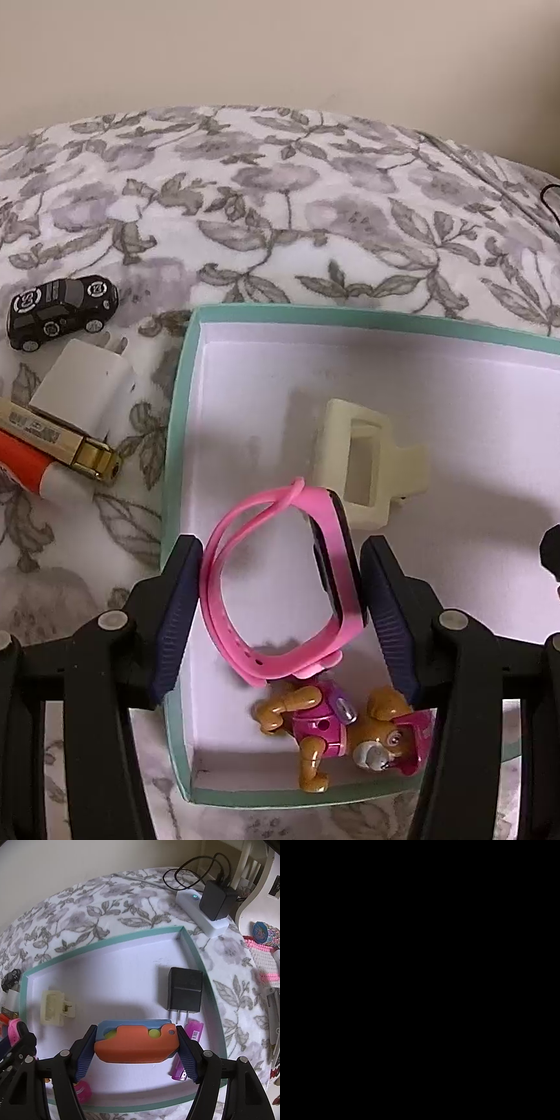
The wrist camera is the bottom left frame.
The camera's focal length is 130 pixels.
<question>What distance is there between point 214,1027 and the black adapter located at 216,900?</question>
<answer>181 mm</answer>
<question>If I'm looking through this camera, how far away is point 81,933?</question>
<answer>226 mm</answer>
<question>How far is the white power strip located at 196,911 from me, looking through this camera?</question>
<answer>199 mm</answer>
